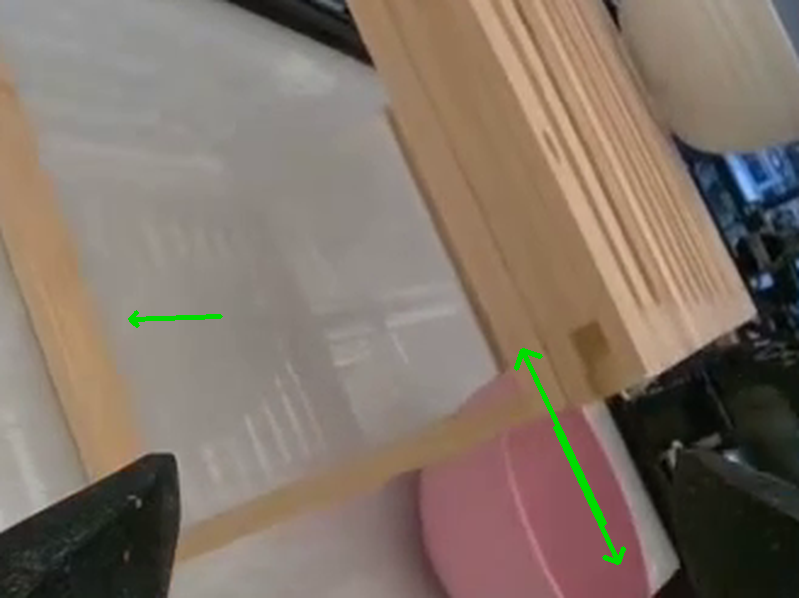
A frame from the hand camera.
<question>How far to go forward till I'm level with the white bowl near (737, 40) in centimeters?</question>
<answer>34 centimeters</answer>
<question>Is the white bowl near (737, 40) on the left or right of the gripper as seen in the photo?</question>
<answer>Right</answer>
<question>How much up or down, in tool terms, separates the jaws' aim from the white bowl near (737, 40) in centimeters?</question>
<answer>7 centimeters up</answer>
